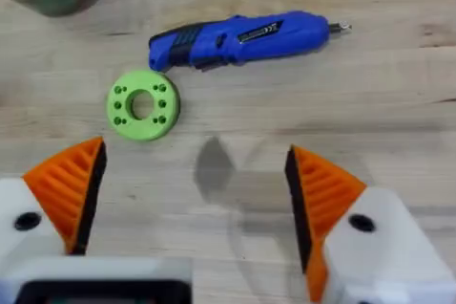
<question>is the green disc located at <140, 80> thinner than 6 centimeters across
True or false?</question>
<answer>false</answer>
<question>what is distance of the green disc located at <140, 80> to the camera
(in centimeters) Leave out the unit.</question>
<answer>42.6</answer>
